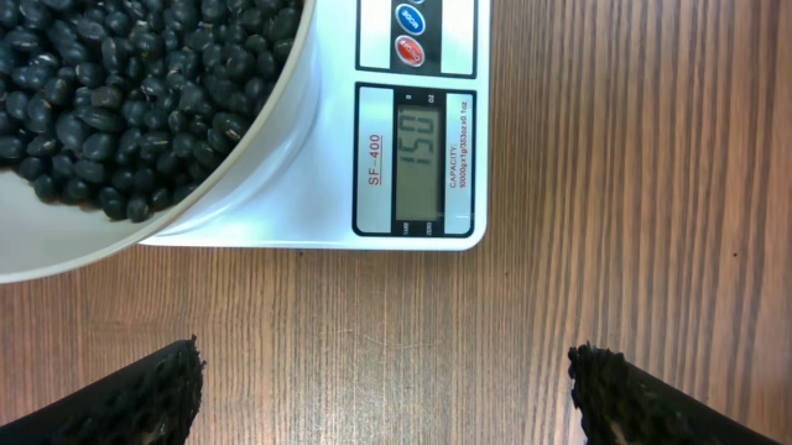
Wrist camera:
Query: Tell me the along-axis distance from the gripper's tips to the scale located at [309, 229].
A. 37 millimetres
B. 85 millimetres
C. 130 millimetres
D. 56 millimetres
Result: B
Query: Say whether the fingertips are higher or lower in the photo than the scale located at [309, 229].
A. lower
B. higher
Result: A
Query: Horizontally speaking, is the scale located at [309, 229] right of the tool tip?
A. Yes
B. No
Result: B
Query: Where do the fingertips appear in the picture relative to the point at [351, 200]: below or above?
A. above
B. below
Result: B
